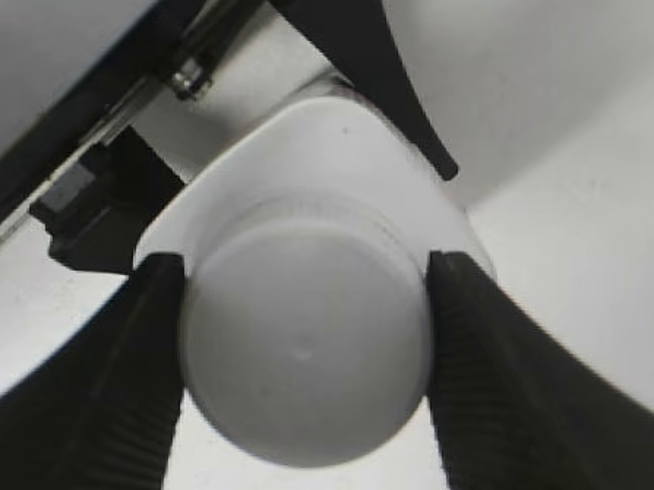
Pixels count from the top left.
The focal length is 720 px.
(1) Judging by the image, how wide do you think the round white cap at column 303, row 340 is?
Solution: about 35 millimeters
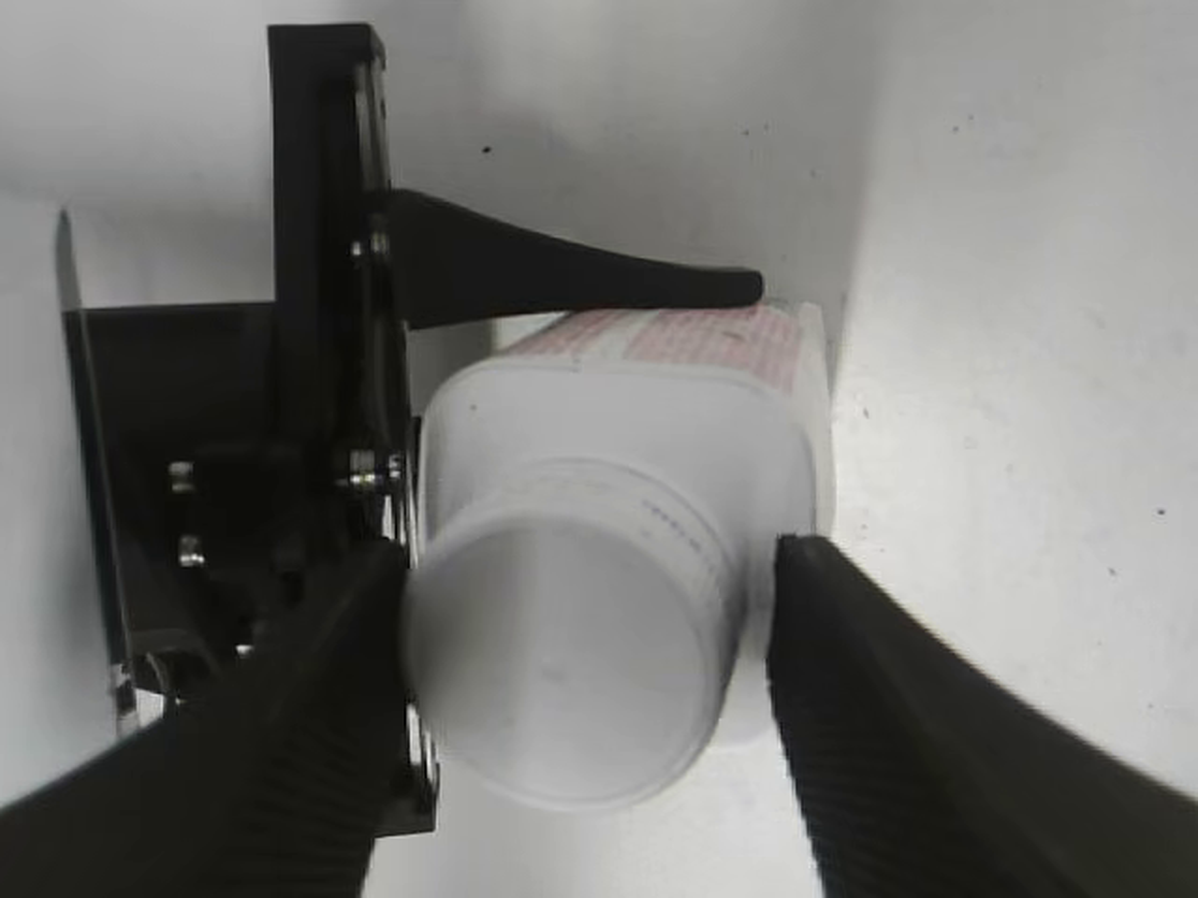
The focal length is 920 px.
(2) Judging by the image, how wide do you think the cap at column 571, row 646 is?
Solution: about 35 millimeters
